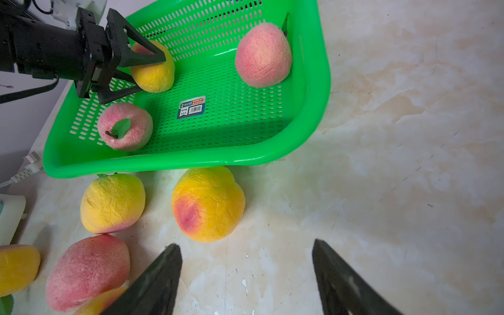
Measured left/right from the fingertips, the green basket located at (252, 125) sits 0.7 cm right.
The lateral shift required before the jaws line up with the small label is 10.0 cm left.
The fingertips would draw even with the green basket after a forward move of 18.6 cm.
